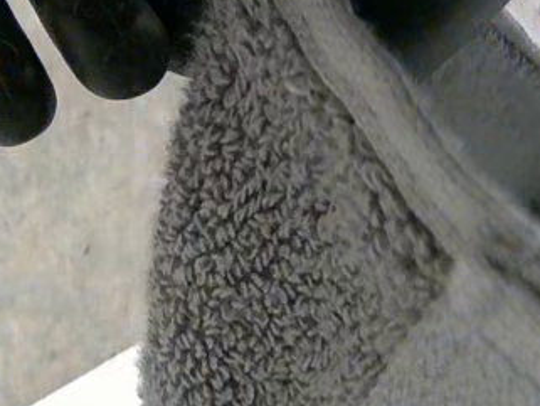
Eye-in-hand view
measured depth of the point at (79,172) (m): 0.594
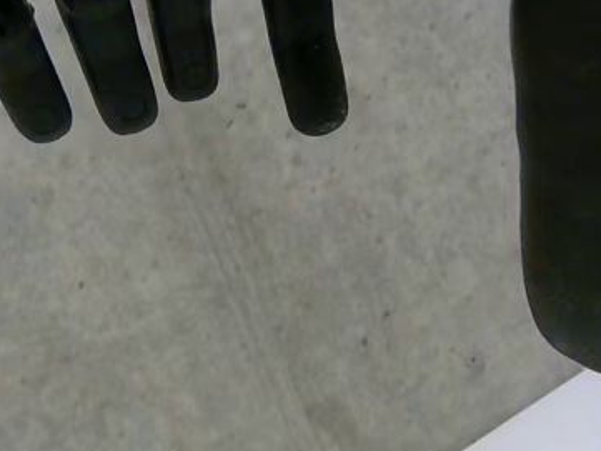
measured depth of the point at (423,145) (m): 0.743
